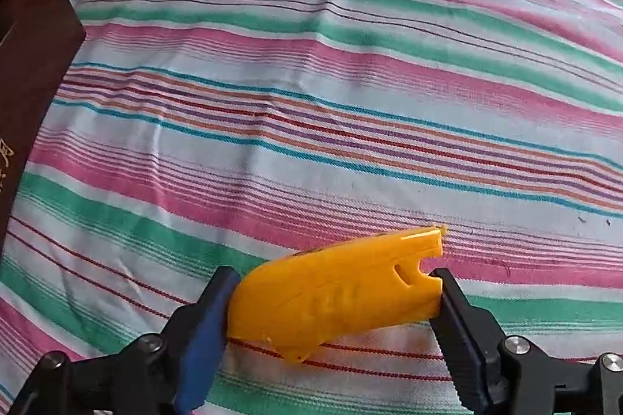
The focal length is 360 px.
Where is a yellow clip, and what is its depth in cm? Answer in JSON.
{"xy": [306, 299], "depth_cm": 9.8}
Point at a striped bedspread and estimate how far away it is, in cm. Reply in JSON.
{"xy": [268, 93], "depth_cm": 16.5}
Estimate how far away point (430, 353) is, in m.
0.110
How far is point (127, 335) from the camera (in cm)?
10.6
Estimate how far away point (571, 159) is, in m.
0.152
